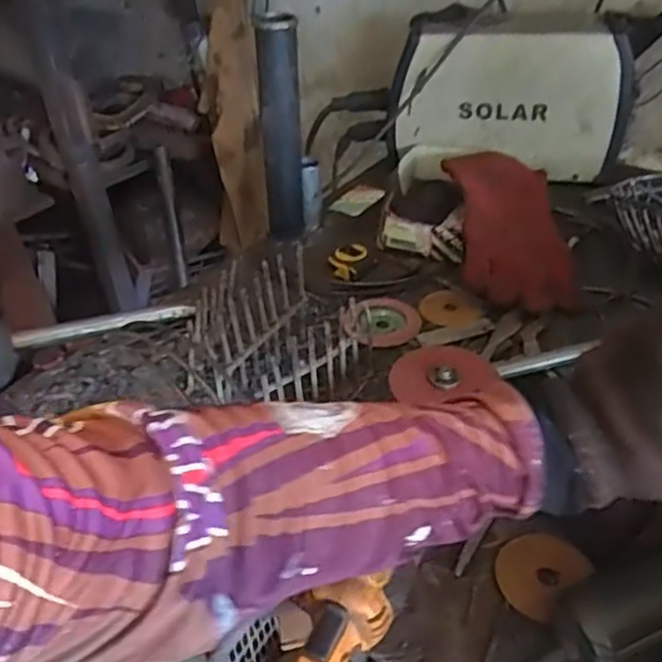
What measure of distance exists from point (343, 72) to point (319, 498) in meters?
1.420

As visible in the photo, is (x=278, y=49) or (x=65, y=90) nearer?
(x=278, y=49)

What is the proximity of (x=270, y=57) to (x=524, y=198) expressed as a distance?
38.3 centimetres

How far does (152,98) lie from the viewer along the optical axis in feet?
5.573

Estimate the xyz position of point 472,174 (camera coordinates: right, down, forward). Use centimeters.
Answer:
(20.4, -22.6, 95.3)

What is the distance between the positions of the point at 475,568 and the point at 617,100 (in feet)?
2.580

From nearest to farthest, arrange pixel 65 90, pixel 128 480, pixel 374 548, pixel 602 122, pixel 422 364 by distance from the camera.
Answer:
pixel 128 480
pixel 374 548
pixel 422 364
pixel 602 122
pixel 65 90

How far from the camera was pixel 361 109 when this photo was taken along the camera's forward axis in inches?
47.70

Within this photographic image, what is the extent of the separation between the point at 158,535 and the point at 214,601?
0.061 meters

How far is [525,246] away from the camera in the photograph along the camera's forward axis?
2.746 feet

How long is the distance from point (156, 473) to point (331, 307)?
575mm

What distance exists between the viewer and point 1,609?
0.209m

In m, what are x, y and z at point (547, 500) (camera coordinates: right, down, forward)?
(0.121, 0.095, 0.369)

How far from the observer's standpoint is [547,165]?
3.503 feet

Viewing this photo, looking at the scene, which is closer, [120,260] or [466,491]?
[466,491]

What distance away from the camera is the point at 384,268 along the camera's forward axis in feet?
3.014

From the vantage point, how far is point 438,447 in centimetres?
35.2

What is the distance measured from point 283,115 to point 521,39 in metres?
0.394

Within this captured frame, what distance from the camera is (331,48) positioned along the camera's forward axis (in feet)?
5.114

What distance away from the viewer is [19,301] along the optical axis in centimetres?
149.7

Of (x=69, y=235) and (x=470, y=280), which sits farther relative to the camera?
(x=69, y=235)

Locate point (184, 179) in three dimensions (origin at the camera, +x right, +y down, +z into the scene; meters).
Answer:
(-0.365, -0.378, 1.643)

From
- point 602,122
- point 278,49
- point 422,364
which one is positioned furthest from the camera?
point 602,122
